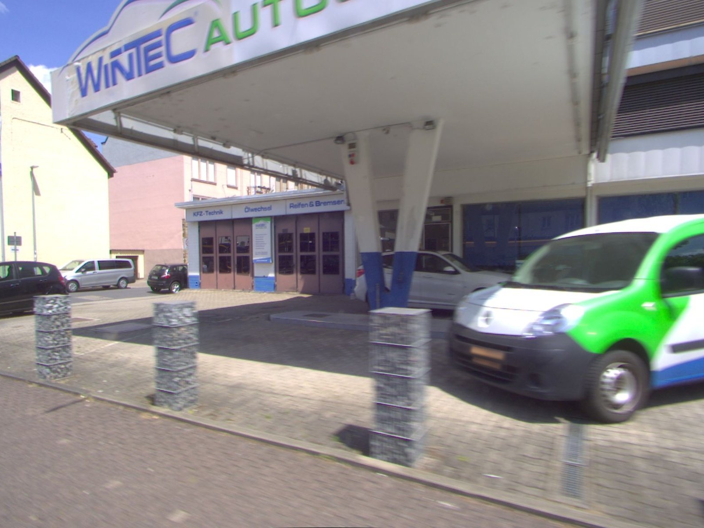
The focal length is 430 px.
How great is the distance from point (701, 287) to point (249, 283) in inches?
674

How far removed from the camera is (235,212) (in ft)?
62.8

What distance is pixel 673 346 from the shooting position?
390 centimetres

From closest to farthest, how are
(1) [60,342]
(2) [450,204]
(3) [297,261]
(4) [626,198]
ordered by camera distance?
(1) [60,342] → (4) [626,198] → (2) [450,204] → (3) [297,261]

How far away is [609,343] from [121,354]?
6.39 metres

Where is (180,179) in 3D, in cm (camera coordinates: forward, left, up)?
(3575, 1454, 687)

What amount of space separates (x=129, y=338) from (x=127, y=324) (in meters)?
1.89

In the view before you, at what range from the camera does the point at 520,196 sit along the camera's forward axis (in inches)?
521

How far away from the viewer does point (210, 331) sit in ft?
27.5

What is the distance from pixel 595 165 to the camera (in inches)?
461

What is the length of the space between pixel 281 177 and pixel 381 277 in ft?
15.5

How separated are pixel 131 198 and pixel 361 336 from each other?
37.6 meters

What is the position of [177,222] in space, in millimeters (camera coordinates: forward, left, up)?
(35966, 14893, 3397)

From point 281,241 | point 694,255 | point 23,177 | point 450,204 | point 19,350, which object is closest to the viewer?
point 694,255

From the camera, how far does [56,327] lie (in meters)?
5.16

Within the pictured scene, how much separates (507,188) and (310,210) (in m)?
7.63

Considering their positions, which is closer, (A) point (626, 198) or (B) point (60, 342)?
(B) point (60, 342)

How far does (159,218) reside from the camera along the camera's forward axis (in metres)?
37.0

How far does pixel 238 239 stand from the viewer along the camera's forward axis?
23687 mm

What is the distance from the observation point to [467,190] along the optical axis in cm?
1329

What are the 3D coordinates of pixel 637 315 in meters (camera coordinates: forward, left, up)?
(3.80, -2.41, -0.42)

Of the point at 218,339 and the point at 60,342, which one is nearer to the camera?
the point at 60,342

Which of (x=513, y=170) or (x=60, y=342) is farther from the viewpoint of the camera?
(x=513, y=170)
